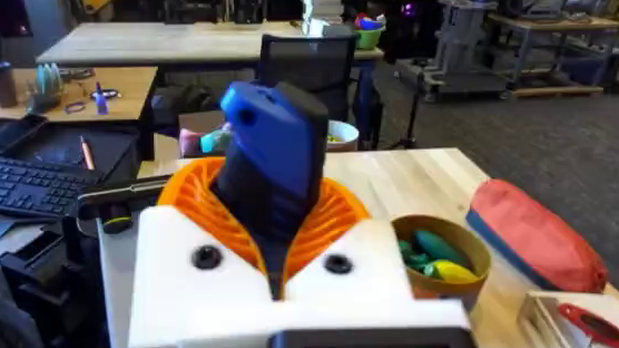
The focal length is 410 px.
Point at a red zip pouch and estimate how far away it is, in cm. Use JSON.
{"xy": [532, 233], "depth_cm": 62.9}
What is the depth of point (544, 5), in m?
3.67
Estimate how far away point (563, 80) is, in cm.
415.9
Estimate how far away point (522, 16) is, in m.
3.71
